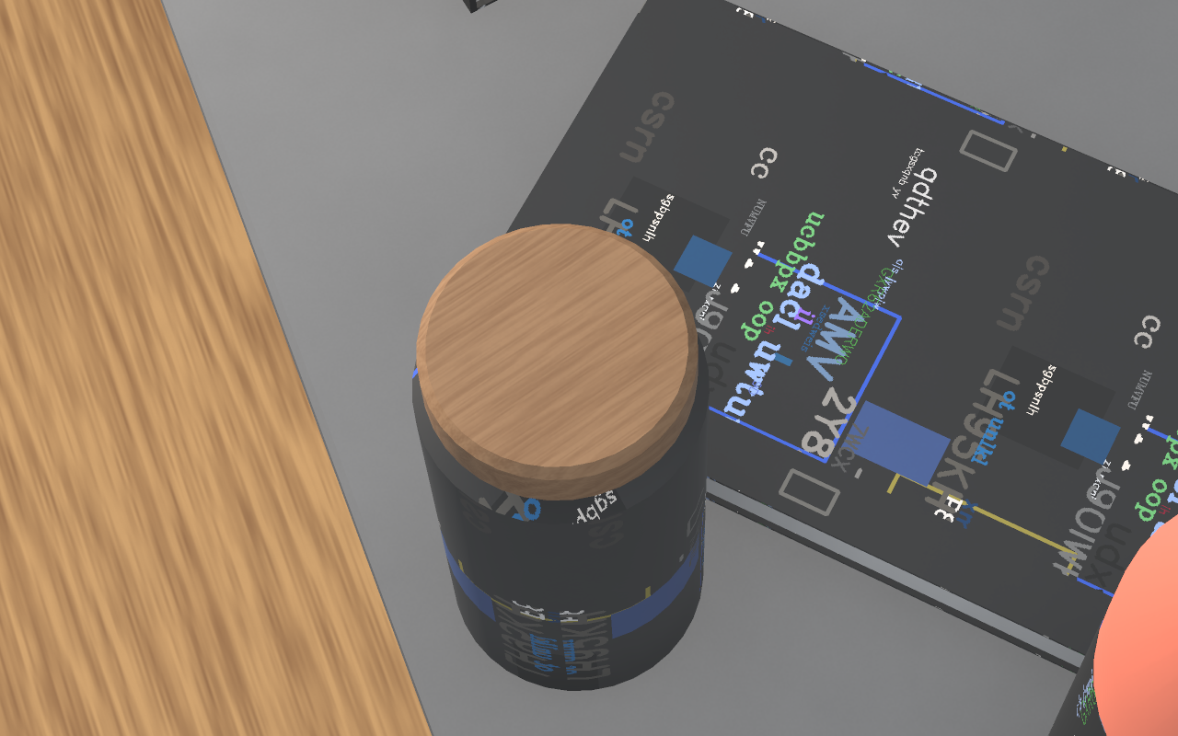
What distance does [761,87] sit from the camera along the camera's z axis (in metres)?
0.691

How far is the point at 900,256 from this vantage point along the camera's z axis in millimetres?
669

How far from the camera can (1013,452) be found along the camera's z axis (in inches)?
25.44

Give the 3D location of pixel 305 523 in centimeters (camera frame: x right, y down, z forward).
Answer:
(-18.2, 10.0, 167.5)

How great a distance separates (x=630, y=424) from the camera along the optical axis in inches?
20.36

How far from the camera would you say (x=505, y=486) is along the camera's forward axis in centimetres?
52.3

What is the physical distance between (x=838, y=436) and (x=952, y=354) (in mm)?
37

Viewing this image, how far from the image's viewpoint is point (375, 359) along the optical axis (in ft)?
2.226

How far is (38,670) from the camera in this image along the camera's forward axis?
1640 mm

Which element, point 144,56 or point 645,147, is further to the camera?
point 144,56

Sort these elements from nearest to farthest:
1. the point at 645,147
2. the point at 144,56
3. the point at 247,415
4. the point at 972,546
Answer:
the point at 972,546
the point at 645,147
the point at 247,415
the point at 144,56

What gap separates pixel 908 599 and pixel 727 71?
5.91 inches

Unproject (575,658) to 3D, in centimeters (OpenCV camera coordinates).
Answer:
(-0.3, 6.8, 61.1)

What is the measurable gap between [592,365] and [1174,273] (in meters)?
0.207

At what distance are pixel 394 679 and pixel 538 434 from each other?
1134 millimetres

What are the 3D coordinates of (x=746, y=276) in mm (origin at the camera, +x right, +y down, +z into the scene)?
(40, -23, 668)

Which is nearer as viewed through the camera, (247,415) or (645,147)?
(645,147)

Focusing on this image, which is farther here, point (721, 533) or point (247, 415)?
point (247, 415)

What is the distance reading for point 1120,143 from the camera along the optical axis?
698 millimetres

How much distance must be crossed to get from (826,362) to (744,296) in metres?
0.028

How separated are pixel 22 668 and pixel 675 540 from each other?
1144 mm

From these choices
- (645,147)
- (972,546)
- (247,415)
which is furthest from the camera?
(247,415)

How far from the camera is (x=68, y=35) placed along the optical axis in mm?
1831
